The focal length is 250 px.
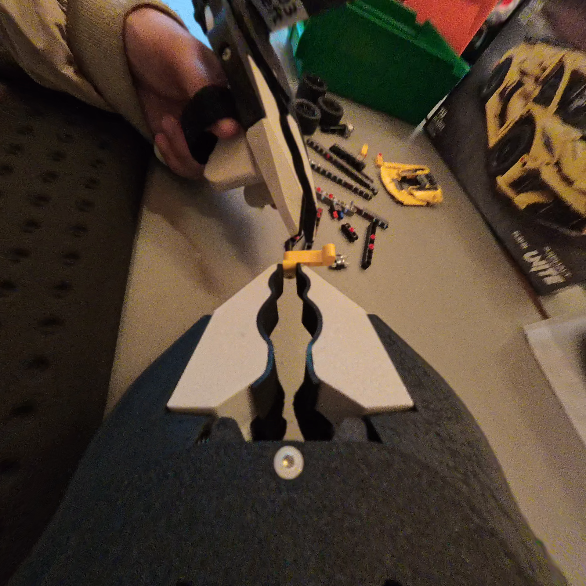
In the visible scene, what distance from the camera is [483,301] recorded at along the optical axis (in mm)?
313

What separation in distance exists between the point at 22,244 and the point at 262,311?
0.518ft

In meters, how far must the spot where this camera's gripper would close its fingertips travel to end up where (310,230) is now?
0.042

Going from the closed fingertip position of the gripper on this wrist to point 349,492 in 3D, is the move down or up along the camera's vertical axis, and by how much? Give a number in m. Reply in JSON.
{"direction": "down", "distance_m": 0.052}

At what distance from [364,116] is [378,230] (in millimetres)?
272

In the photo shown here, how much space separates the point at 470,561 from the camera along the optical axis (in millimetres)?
38

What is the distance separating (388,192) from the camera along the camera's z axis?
13.88 inches

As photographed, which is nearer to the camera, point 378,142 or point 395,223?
point 395,223

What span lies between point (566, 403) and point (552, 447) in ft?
0.207

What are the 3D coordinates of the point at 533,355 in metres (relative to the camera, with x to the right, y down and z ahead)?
(0.294, 0.076, 0.300)

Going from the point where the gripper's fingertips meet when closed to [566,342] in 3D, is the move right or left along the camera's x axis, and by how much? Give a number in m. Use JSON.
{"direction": "right", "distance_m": 0.310}

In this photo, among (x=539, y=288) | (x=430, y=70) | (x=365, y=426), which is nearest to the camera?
(x=365, y=426)

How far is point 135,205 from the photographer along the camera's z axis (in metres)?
0.195

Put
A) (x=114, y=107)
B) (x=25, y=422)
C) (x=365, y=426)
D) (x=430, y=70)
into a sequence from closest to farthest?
(x=365, y=426) < (x=25, y=422) < (x=114, y=107) < (x=430, y=70)

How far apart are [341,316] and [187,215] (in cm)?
18.4

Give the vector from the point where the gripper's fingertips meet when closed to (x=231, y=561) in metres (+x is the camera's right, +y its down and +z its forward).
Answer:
(-0.009, 0.057, -0.114)

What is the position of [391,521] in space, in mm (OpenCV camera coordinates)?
(17, 39, 42)

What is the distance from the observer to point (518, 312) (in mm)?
329

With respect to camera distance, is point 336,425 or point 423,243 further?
point 423,243

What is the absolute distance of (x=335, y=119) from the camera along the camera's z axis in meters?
0.361

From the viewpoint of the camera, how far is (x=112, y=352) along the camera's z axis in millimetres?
148

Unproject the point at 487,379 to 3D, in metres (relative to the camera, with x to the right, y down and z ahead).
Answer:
(0.203, 0.090, 0.256)

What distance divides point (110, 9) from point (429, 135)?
52.3 centimetres

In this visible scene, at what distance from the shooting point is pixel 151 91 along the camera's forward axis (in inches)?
7.47

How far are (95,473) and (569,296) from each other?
60.6 cm

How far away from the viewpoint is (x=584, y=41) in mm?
308

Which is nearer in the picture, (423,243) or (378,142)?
(423,243)
